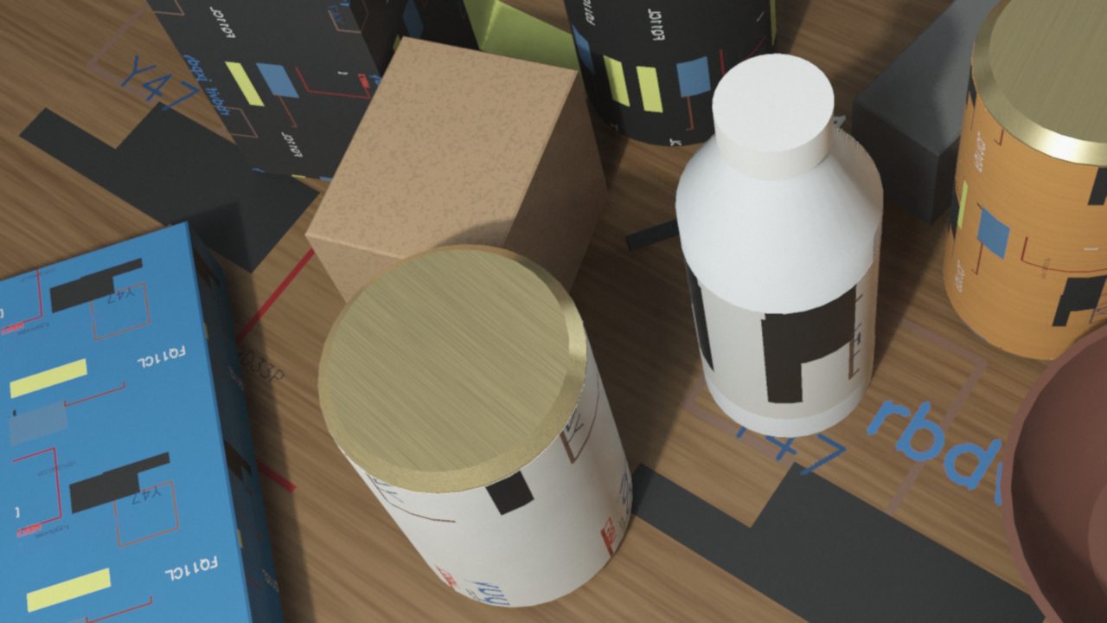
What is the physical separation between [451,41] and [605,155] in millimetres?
72

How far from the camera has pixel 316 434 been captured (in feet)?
1.652

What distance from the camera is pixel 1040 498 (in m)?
0.430

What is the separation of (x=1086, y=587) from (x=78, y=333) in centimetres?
33.8

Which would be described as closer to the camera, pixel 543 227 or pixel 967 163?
pixel 967 163

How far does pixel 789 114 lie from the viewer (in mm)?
357

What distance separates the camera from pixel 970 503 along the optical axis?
0.453 metres

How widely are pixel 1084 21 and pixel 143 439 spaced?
0.314 meters

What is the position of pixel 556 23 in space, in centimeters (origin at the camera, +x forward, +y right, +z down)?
(57.2, 0.1, -11.4)

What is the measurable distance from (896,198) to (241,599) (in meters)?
0.259

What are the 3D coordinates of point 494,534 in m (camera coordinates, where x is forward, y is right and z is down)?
(0.398, -0.016, 0.062)

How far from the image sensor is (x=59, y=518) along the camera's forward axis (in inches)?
18.25

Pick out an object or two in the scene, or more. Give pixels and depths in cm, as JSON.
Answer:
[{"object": "can", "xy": [480, 422], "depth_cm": 37.2}, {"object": "bottle", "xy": [782, 251], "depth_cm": 37.9}]

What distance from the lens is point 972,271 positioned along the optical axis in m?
0.448

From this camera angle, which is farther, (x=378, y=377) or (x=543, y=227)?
(x=543, y=227)

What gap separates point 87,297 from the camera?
503 mm

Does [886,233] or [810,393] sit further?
[886,233]

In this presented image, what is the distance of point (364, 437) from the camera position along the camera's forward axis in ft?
1.233
